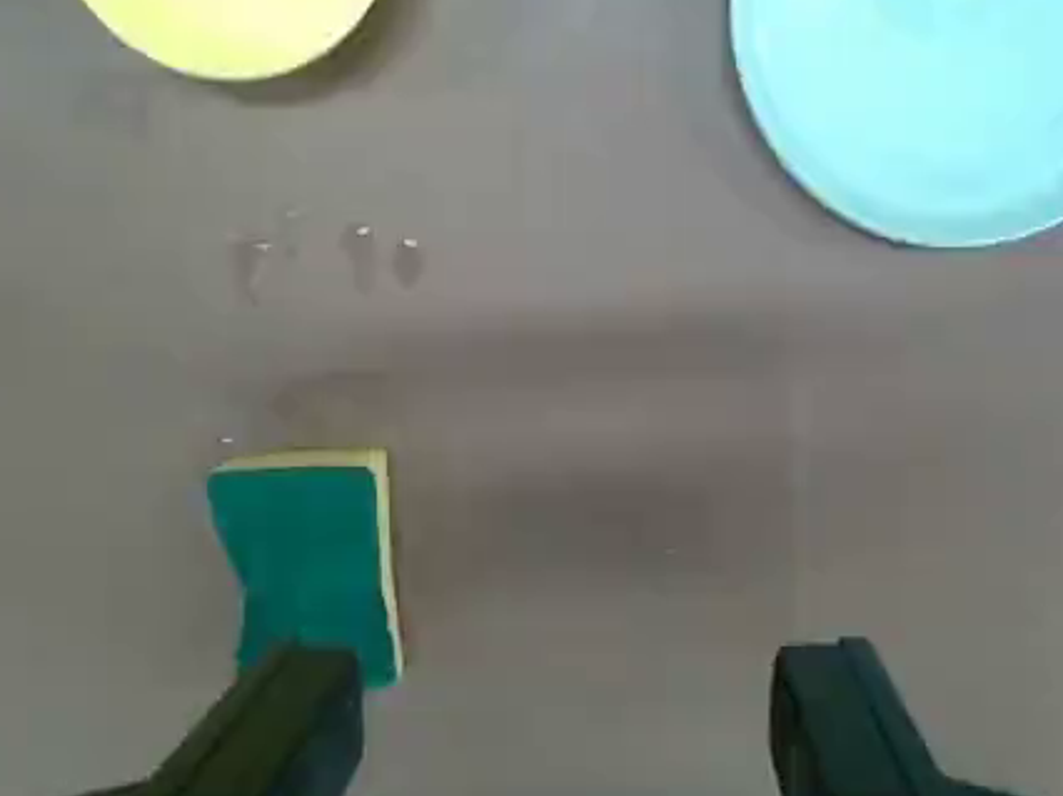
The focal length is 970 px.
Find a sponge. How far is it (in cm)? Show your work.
Position in the image: (303, 515)
Opposite edges: (240, 578), (392, 564)
Size in the image = sqrt((392 - 240)**2 + (578 - 564)**2) = 153 px
True size ~ 6.1 cm
Depth = focal length * true size / size in the image = 970 * 6.1 / 153 = 38.7 cm
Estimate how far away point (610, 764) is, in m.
0.45
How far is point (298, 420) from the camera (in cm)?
41.1
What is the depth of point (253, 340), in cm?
40.3
